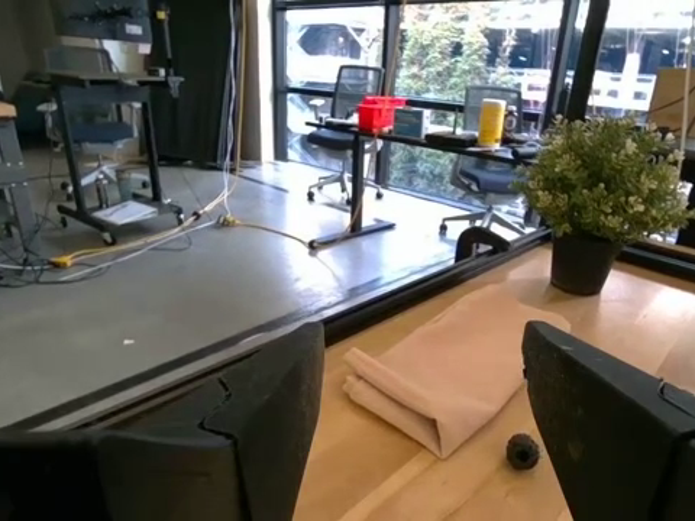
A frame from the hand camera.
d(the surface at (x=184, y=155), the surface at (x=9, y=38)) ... 1.45 m.
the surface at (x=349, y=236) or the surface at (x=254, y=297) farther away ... The surface at (x=349, y=236).
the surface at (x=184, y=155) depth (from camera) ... 4.45 m.
